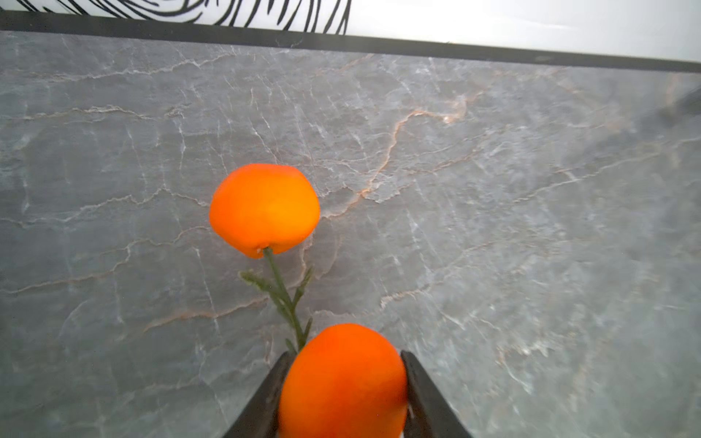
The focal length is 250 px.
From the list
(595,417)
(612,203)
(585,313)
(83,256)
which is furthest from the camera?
(612,203)

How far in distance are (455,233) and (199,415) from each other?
17.4 centimetres

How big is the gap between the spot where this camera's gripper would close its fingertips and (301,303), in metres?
0.051

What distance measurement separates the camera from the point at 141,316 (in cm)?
12.2

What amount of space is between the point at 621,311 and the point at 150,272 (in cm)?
31.1

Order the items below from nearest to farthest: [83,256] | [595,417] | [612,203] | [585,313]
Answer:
[83,256] < [595,417] < [585,313] < [612,203]

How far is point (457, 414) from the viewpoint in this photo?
5.42 inches

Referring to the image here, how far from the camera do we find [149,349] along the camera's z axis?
11.9 centimetres

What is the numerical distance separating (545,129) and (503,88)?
0.051 metres

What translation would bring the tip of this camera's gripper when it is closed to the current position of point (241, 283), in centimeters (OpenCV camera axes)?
(-5.9, -1.8, 4.0)

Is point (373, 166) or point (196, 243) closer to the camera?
point (196, 243)

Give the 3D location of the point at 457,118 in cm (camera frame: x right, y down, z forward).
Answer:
(9.0, -8.0, 20.2)

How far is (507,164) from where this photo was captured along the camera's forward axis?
0.198 m

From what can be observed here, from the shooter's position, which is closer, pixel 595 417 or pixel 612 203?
pixel 595 417

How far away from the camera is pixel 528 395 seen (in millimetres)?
148

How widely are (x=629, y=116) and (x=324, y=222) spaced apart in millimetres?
330

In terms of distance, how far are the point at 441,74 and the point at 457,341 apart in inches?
7.83

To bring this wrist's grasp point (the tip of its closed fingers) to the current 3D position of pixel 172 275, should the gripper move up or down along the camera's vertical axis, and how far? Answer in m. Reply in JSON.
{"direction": "up", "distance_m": 0.024}

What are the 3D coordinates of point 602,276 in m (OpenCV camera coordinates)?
(0.193, 0.039, 0.185)

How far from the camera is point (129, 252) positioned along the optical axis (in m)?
0.129

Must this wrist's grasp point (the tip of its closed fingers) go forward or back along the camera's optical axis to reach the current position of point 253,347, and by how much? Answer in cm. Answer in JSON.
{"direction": "forward", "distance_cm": 3.2}

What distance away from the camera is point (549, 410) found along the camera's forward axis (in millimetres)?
148

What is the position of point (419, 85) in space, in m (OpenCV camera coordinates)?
(0.059, -0.106, 0.204)

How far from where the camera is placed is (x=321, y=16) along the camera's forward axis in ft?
0.717

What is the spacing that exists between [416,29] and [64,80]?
27.4cm

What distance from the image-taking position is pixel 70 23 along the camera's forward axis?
172 millimetres
